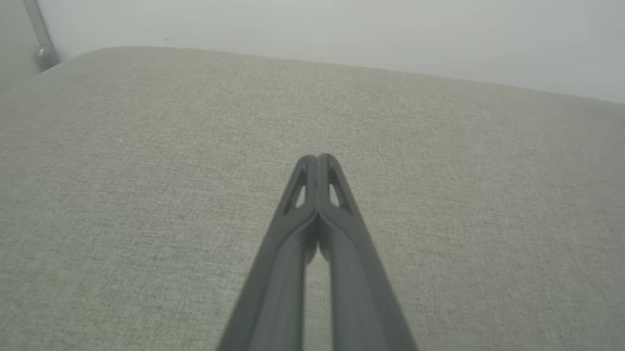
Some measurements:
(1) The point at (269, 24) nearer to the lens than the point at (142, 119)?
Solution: no
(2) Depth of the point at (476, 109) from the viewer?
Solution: Measured from the camera, the point at (476, 109) is 37.6 centimetres away.
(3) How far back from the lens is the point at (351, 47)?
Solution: The point at (351, 47) is at a depth of 65.2 centimetres.
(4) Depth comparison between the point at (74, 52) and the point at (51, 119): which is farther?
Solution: Seen from the camera, of the point at (74, 52) and the point at (51, 119) the further one is the point at (74, 52).
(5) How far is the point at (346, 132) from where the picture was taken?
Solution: The estimated depth of the point at (346, 132) from the camera is 31.6 centimetres.
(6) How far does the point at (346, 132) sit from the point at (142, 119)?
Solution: The Euclidean distance from the point at (142, 119) to the point at (346, 132) measures 19.7 centimetres.
